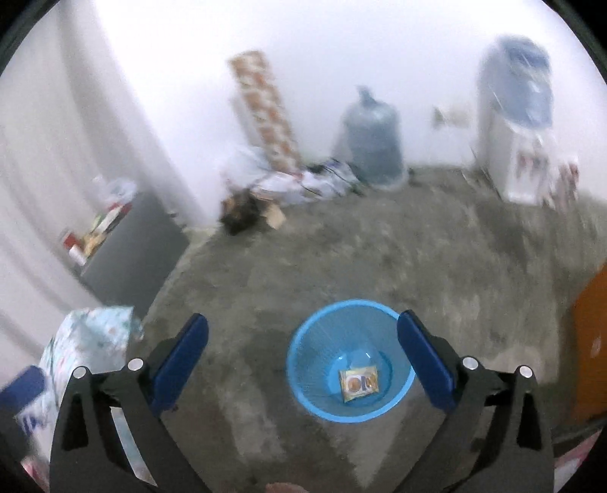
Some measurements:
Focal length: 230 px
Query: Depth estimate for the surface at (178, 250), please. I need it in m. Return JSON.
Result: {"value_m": 1.149}
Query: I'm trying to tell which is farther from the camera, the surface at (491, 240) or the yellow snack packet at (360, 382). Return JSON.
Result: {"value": "surface at (491, 240)"}
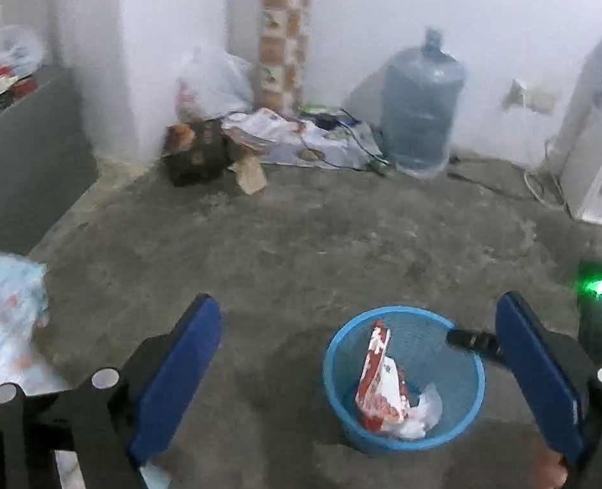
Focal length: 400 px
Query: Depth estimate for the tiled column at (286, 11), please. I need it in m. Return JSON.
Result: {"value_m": 1.085}
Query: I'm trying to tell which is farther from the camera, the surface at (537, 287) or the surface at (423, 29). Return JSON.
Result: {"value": "surface at (423, 29)"}
